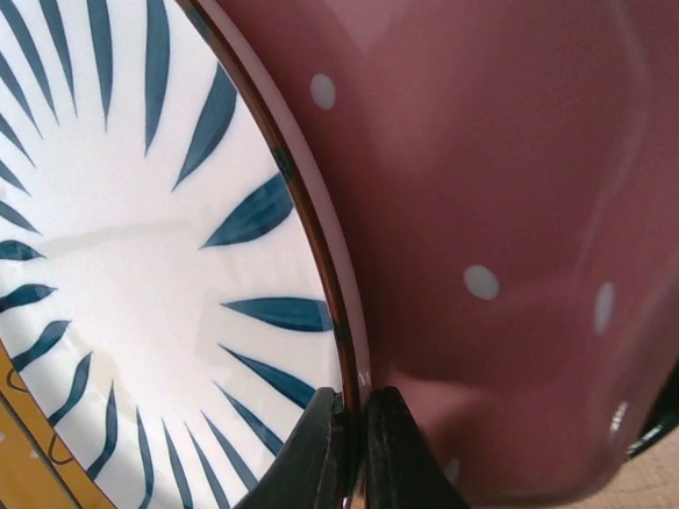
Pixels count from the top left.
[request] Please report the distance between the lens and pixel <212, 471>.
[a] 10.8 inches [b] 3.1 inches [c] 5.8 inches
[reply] c
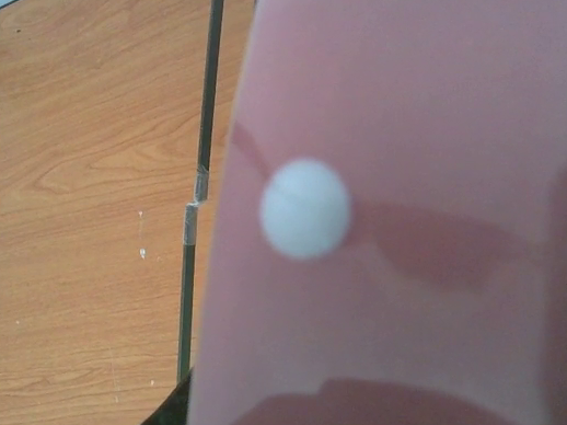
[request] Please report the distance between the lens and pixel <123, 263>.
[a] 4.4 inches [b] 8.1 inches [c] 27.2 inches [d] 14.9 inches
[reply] d
